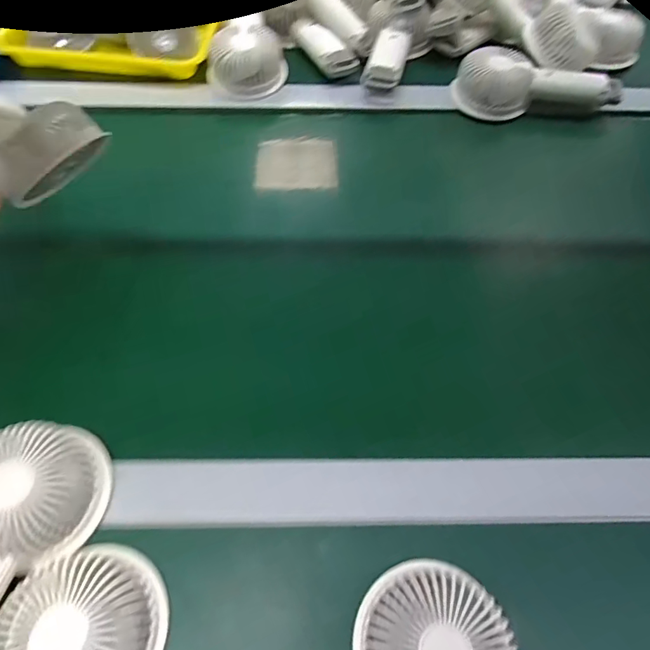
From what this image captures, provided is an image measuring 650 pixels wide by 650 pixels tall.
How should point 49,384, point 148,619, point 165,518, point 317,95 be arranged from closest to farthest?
point 148,619
point 165,518
point 49,384
point 317,95

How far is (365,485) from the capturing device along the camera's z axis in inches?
12.92

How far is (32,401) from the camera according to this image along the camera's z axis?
19.37 inches

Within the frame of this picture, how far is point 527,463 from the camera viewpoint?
13.32 inches

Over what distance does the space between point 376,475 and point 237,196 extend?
0.357 m

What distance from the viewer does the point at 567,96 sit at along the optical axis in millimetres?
509

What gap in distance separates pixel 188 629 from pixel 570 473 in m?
0.276

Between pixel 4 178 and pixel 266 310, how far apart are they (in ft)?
0.850

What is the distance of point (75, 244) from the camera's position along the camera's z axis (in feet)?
1.726

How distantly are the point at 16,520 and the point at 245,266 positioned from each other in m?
0.322

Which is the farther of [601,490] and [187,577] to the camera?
[601,490]

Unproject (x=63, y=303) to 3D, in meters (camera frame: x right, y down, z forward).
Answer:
(-0.283, -0.024, 0.518)

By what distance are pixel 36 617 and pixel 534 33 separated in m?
0.679

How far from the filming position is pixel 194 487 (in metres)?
0.327

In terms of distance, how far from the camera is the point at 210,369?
21.00 inches

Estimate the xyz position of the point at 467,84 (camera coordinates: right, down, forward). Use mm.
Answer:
(160, -270, 534)

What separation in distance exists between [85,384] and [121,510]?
239 millimetres

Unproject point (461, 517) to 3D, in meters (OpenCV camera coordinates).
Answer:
(0.092, 0.130, 0.321)

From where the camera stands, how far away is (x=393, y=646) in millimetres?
251

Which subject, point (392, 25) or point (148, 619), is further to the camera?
point (392, 25)

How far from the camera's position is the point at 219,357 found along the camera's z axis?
0.533 m

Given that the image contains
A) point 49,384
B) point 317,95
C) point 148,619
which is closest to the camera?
point 148,619
